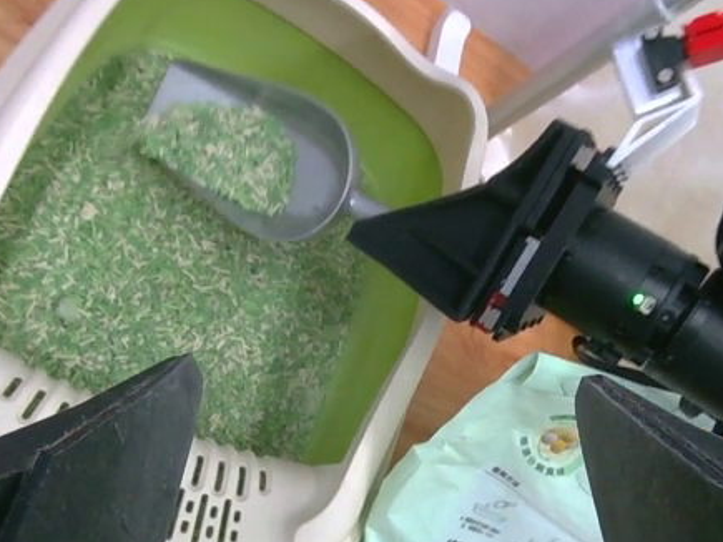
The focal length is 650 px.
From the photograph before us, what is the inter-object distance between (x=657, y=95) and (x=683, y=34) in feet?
0.086

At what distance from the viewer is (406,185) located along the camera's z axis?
0.522 m

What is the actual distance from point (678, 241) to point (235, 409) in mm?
382

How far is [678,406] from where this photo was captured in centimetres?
29.2

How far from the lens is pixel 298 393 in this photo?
1.492 ft

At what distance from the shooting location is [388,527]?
1.156 feet

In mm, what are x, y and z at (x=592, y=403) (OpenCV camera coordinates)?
(49, 28, 134)

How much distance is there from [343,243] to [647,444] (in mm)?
419

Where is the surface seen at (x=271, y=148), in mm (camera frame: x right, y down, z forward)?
(-51, -69, 377)

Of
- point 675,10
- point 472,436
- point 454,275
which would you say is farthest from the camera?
point 675,10

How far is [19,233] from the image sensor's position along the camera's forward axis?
384 millimetres

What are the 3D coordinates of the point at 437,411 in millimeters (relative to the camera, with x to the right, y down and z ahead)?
(63, 116, 529)

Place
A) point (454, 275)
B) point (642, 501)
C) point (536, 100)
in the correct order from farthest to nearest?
1. point (536, 100)
2. point (454, 275)
3. point (642, 501)

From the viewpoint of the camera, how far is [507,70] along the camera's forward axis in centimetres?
70.9

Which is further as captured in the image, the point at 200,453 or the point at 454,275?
the point at 200,453

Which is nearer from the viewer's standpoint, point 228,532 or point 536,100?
point 228,532

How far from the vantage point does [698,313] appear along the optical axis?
0.860 ft

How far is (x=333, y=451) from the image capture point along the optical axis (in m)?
0.421

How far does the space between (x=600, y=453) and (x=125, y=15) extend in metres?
0.421

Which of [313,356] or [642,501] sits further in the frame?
[313,356]

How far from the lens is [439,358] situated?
0.546 meters

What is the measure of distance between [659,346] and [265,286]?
26.4 cm

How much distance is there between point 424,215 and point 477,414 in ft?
0.337
